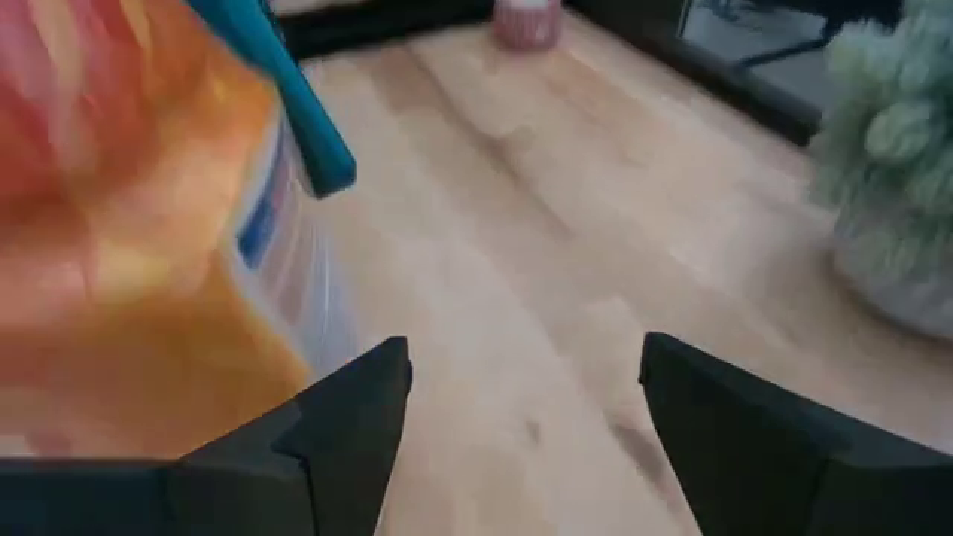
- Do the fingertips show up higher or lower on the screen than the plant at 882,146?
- Lower.
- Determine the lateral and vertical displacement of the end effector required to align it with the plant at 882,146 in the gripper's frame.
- Right by 13.8 cm / up by 3.7 cm.
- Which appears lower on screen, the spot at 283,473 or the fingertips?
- The spot at 283,473.
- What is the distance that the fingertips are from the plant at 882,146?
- 16.7 cm.
